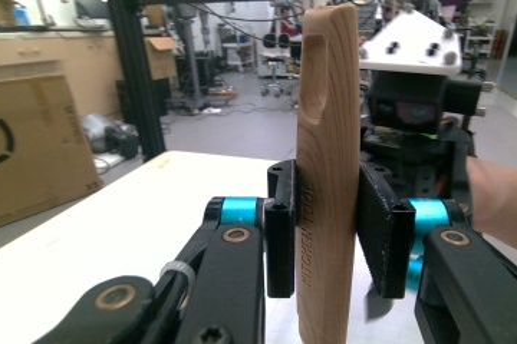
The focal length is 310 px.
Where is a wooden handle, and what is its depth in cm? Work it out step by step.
Pixel: (328, 118)
Endpoints: (299, 174), (358, 174)
Span in the image = 358 - 299 = 59 px
Actual span ≈ 1.8 cm
Distance = focal length · actual span / span in the image = 310 · 1.8 / 59 = 9.5 cm
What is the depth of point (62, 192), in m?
1.671
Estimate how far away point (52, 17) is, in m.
2.851
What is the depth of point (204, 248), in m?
0.072
